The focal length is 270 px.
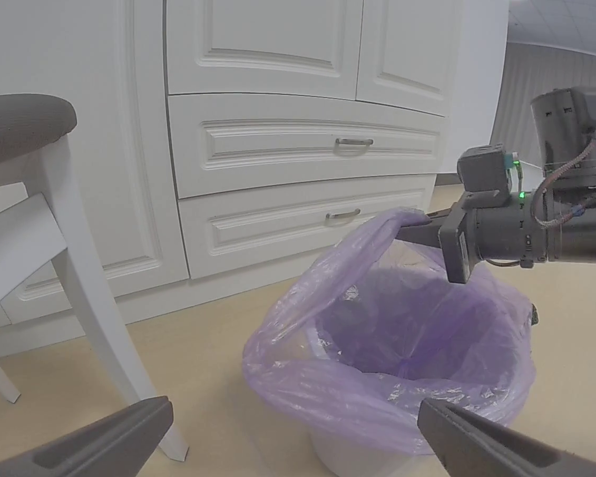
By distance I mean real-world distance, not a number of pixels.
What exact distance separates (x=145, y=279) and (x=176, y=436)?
31.9cm

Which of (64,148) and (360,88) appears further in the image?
(360,88)

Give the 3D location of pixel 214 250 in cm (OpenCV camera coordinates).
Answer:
(-17.8, 2.4, 56.5)

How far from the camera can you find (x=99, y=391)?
1.227 ft

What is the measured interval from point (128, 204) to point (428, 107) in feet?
2.574

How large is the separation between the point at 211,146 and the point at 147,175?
12.3cm

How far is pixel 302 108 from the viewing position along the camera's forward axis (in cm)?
52.6

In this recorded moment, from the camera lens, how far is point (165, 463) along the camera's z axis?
0.288 metres

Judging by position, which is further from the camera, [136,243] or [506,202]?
[136,243]

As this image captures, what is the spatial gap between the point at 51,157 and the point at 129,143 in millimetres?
322

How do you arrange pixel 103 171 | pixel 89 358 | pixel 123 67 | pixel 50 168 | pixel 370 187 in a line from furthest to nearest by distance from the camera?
pixel 370 187
pixel 89 358
pixel 103 171
pixel 123 67
pixel 50 168

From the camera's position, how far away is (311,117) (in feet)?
1.790

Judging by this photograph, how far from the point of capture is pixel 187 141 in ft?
1.460

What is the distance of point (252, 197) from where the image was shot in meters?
0.558

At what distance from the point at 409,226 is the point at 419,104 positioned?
0.601 metres

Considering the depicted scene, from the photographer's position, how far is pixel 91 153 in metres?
0.370

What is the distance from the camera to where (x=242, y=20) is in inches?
15.88

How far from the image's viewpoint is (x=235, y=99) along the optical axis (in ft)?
1.494

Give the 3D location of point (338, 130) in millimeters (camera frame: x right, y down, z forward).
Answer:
(90, -241, 592)

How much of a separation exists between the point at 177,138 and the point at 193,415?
1.515ft

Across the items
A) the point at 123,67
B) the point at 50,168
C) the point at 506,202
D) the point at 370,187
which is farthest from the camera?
the point at 370,187

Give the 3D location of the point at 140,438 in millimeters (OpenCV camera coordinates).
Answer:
(-49, 61, 63)

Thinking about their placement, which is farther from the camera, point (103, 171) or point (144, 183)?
point (144, 183)
